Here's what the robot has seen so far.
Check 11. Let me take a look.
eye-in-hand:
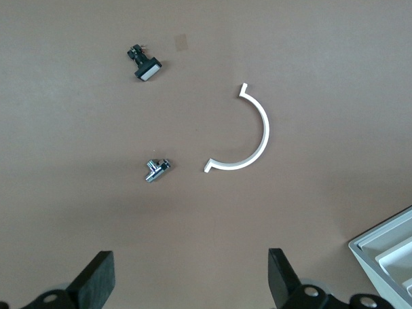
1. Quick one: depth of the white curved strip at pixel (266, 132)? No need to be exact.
Somewhere near 534 mm.
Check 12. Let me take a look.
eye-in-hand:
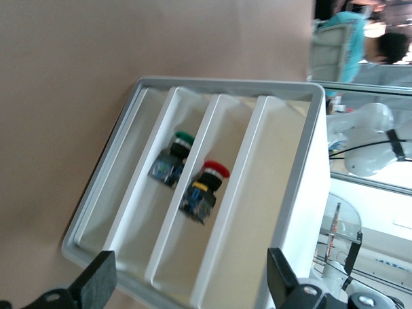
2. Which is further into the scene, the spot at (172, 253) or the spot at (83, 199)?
The spot at (83, 199) sits farther back.
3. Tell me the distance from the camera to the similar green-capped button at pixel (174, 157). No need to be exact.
It's 366 mm away.
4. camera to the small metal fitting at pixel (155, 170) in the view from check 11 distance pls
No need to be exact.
Somewhere near 550 mm.
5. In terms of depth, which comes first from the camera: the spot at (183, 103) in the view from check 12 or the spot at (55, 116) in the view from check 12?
It's the spot at (55, 116) in the view from check 12.
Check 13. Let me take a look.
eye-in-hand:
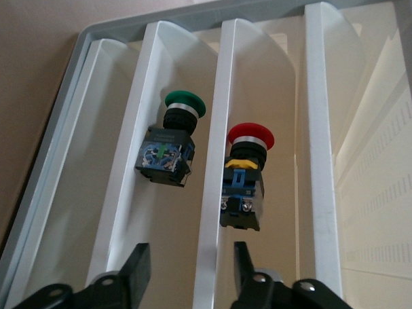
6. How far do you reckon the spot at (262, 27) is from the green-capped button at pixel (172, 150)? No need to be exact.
Just about 127 mm.
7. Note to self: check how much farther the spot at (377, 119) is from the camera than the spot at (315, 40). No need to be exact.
That's about 42 mm.
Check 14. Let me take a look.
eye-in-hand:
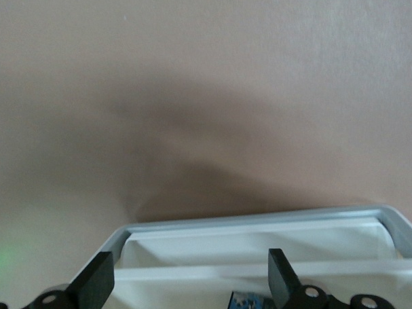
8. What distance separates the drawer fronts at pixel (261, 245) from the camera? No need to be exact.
Depth: 250 mm.
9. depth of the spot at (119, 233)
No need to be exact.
Around 292 mm.
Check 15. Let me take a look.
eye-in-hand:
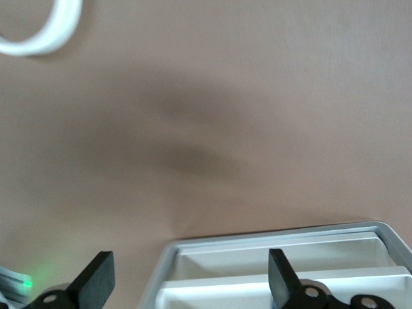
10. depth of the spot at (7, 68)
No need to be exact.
Approximately 336 mm.
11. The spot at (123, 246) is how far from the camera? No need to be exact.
410 mm or so.
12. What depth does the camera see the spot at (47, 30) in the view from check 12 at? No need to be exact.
Around 305 mm.
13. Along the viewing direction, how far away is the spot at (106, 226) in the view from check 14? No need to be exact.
The camera is 322 mm from the spot at (106, 226) in the view from check 14.
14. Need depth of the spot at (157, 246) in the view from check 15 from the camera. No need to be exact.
The spot at (157, 246) in the view from check 15 sits about 397 mm away.
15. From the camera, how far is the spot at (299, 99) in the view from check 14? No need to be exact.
Roughly 226 mm from the viewpoint.
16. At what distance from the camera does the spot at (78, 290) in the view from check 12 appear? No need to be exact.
I'd estimate 114 mm.
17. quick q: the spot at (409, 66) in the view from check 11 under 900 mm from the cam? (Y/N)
Y
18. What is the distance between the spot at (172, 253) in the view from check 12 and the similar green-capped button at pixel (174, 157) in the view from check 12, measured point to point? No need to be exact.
125 mm
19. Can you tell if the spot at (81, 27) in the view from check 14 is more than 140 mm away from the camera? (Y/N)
Y
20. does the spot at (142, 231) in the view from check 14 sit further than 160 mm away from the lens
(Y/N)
Y
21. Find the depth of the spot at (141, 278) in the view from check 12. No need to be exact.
Depth: 306 mm.
